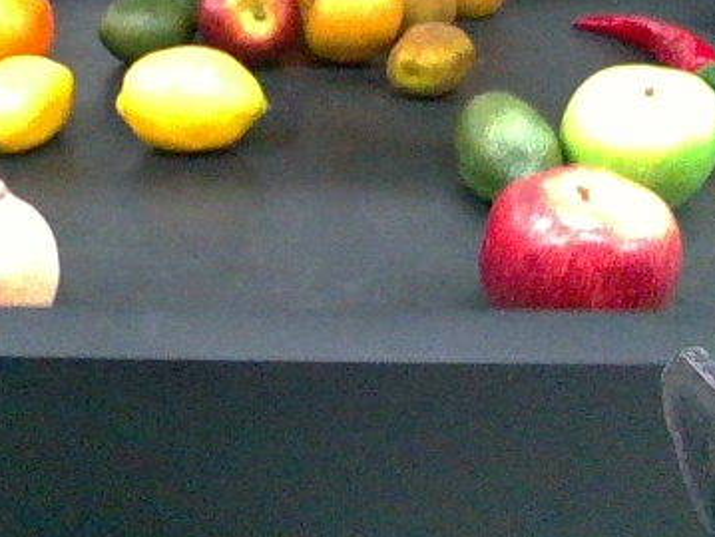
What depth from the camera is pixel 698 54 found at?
0.630 meters

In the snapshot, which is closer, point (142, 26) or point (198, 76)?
point (198, 76)

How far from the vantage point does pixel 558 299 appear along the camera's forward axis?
329 millimetres

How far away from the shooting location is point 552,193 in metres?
0.348

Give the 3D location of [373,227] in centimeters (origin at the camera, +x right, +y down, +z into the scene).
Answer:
(0.8, -2.3, 44.5)

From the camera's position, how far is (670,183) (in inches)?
17.81

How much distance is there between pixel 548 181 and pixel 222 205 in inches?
7.44

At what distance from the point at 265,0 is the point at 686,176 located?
316mm

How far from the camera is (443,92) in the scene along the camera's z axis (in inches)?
23.30

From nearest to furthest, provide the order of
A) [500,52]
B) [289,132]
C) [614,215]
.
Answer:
[614,215] → [289,132] → [500,52]

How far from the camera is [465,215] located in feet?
1.506

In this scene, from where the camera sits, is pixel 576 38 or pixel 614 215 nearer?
pixel 614 215

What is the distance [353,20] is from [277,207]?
8.60 inches

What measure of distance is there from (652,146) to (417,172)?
13.3 centimetres

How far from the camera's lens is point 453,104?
1.902ft

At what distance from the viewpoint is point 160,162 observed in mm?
490

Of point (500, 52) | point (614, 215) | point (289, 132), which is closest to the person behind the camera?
point (614, 215)

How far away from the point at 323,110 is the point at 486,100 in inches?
4.90

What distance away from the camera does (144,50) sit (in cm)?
57.6

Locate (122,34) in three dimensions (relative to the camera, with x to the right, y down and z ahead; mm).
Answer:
(-177, -176, 570)

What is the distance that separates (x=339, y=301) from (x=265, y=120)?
0.200 metres

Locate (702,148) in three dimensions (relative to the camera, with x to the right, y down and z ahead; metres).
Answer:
(0.183, -0.066, 0.448)

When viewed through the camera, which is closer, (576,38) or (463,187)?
(463,187)
